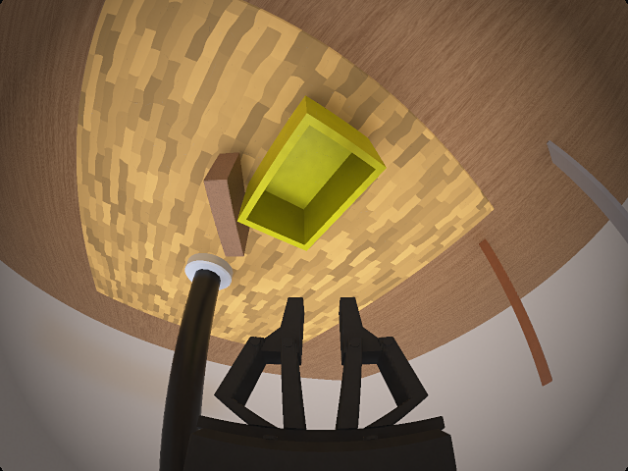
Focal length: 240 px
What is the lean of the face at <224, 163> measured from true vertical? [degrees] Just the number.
0

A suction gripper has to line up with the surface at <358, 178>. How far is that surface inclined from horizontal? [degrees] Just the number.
90

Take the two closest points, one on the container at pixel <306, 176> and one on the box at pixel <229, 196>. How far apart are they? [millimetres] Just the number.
5

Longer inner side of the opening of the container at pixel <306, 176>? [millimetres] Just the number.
119

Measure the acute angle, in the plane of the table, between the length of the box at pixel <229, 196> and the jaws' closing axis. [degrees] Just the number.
86

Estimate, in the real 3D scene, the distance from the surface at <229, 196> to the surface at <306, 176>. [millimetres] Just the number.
100

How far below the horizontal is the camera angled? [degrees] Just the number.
45

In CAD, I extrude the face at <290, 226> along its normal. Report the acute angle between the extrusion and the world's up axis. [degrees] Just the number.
90

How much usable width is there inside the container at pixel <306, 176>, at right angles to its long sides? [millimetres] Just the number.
74

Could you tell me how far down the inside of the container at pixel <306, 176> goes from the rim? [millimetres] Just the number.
66

